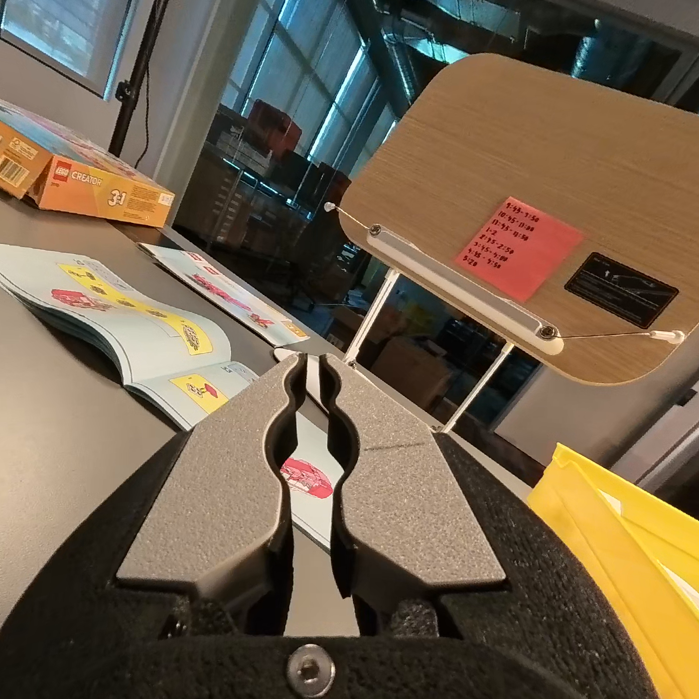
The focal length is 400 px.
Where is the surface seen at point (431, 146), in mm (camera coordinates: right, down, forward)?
(81, -206, 462)

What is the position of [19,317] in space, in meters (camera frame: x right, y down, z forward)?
(-0.218, -0.018, 0.247)

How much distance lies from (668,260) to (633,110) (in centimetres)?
14.7

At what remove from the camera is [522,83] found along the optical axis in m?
0.451

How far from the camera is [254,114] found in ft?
13.149

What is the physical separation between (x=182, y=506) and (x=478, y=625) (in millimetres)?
54

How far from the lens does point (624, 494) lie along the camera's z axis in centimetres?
31.4

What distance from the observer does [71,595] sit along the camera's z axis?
54 millimetres

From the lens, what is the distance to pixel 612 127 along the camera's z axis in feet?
1.345

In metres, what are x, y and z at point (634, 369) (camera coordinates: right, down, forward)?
(0.222, 0.022, 0.341)

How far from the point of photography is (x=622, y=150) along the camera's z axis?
400 mm

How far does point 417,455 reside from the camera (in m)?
0.089

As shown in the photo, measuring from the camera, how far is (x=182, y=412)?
9.74 inches

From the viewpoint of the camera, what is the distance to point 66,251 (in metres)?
0.381
